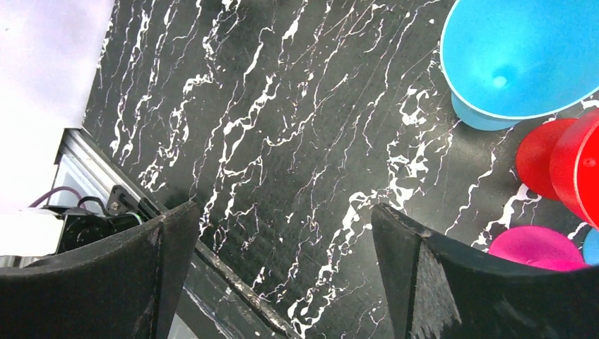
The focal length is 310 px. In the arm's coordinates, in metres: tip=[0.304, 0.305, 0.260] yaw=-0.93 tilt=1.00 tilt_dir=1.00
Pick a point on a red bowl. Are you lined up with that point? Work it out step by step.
Red bowl: at (575, 155)
Going straight down, the gripper lands at: (388, 193)
Offset right in the picture ≈ 0.126 m
Offset up in the picture ≈ 0.025 m
Picture right, in the arm's axes = (cos(yaw), sin(yaw)) = (cos(-0.93), sin(-0.93)) = (0.598, -0.802)
Picture up, in the arm's axes = (-sin(yaw), cos(yaw)) = (0.802, 0.598)
Move = offset right · picture right + offset up · picture up = 0.126 · (0.598, -0.802) + 0.025 · (0.802, 0.598) = (0.095, -0.086) m
Target = tip + move = (0.304, 0.305) + (0.095, -0.086) = (0.399, 0.219) m
Length of the move = √(0.095² + (-0.086)²) = 0.128 m
Lined up (within 0.02 m)? 0.128 ≥ 0.02, so no
